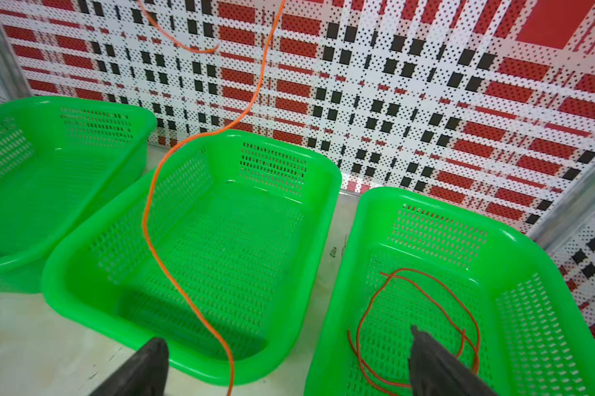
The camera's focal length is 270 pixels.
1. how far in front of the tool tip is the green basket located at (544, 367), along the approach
131 mm
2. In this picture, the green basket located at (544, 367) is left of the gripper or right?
Right
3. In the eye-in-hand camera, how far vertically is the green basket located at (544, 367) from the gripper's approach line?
196 mm down
